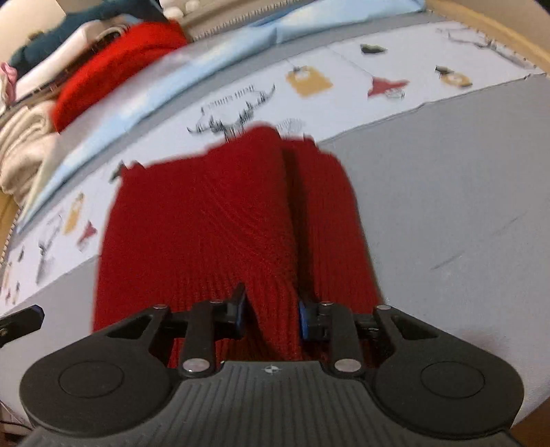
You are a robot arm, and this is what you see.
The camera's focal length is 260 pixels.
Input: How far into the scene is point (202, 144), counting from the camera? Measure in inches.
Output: 16.3 inches
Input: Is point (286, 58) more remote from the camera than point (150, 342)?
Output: yep
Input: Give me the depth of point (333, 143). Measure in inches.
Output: 12.1 inches
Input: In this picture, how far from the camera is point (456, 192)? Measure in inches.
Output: 8.5 inches
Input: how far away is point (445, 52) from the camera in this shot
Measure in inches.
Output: 13.2 inches
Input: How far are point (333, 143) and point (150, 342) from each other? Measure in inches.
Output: 11.9 inches
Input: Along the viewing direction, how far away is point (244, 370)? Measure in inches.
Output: 2.2 inches
